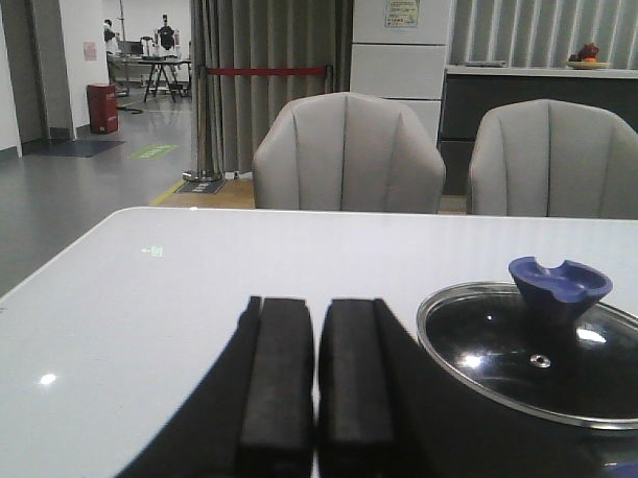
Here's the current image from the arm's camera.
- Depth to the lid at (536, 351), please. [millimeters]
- About 321mm
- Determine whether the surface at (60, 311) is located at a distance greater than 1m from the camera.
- No
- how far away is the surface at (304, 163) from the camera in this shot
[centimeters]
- About 132.4cm
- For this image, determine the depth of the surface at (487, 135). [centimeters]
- About 127.8cm
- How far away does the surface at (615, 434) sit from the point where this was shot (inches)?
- About 10.8in
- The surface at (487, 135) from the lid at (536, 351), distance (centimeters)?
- About 105.2cm
